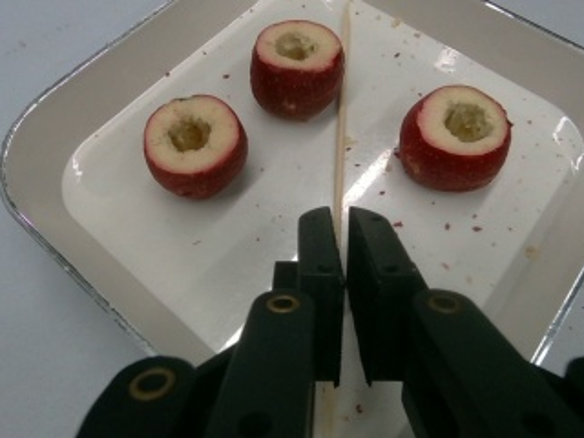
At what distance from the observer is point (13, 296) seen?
115 millimetres

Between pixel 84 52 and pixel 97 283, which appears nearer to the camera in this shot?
pixel 97 283

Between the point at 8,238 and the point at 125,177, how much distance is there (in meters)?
0.039

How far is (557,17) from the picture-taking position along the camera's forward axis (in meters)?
0.157

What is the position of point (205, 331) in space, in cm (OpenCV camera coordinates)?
(-2.3, 3.0, 10.7)

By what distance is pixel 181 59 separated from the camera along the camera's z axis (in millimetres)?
146

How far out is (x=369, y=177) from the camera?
4.89 inches

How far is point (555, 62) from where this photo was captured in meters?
0.129

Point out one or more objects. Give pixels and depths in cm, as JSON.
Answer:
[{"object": "thin wooden skewer", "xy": [340, 119], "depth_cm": 13.3}, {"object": "white tray", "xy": [48, 119], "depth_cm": 12.2}]

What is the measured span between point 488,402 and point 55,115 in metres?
0.134

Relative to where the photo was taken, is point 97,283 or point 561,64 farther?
point 561,64

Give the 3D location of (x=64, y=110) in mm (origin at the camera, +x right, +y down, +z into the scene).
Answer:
(-71, -34, 124)

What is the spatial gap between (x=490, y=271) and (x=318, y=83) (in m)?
0.074

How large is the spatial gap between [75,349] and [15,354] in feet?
0.054

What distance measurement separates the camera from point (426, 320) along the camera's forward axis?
0.204 feet

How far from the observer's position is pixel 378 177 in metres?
0.124

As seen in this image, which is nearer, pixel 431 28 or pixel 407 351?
pixel 407 351

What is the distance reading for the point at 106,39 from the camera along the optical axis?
0.509 feet
